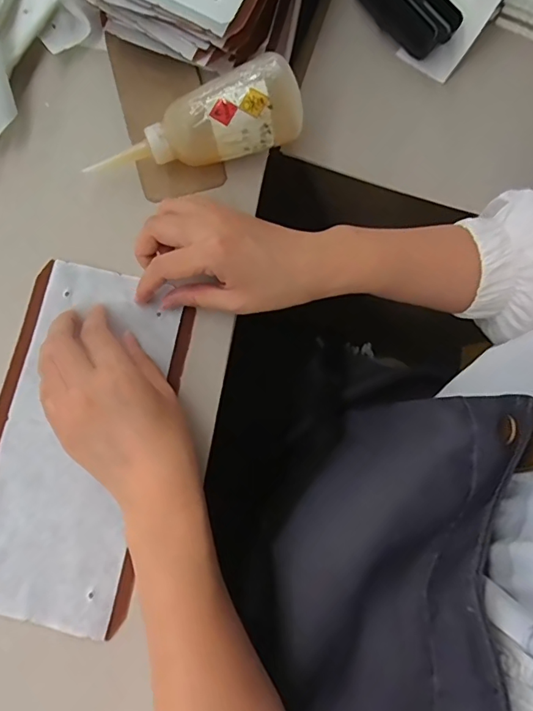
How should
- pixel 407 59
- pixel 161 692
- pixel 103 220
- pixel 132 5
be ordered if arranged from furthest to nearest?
1. pixel 407 59
2. pixel 103 220
3. pixel 132 5
4. pixel 161 692

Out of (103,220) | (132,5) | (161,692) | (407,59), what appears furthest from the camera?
(407,59)

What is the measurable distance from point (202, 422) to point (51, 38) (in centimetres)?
34.8

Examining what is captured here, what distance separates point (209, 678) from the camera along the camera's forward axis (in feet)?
0.961

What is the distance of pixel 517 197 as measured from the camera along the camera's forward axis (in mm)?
383

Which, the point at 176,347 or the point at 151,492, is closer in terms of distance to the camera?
the point at 151,492

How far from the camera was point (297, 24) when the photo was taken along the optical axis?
42.9 centimetres

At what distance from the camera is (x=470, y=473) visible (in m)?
0.271

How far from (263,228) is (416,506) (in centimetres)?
19.5

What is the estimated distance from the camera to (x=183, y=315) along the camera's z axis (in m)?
0.373

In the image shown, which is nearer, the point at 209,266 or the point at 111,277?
the point at 209,266

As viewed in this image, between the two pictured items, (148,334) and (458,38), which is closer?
(148,334)

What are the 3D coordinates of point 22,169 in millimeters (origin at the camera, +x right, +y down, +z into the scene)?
(-206, -157, 368)

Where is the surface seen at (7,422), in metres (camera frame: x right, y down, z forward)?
(-0.194, 0.049, 0.344)

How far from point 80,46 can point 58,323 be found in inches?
10.09

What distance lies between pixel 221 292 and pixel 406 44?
0.979 feet

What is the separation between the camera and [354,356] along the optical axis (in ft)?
2.097

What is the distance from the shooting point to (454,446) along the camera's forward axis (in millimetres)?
285

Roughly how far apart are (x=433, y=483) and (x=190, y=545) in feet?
0.466

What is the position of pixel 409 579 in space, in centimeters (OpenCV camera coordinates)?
(6.6, 10.6, 26.2)

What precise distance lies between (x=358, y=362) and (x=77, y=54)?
1.499 feet

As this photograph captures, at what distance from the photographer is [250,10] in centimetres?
34.2

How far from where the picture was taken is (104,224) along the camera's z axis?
399 mm
